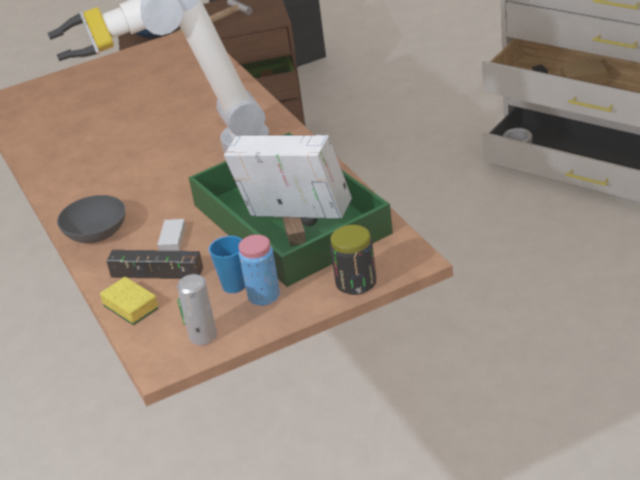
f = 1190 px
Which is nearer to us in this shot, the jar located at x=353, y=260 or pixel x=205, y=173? the jar located at x=353, y=260
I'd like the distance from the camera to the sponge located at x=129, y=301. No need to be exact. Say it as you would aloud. two hundred thirty-one centimetres
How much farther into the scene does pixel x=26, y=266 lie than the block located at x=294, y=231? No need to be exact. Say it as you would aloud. one hundred fifty-four centimetres
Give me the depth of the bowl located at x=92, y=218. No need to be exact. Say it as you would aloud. two hundred sixty centimetres
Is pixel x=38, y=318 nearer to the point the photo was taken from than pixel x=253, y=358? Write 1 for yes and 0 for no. 0
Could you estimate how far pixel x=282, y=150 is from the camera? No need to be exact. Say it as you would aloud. two hundred thirty-three centimetres
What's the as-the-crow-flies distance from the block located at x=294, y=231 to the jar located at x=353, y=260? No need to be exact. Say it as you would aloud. twenty-three centimetres
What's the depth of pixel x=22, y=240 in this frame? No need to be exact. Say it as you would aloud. four hundred nine centimetres
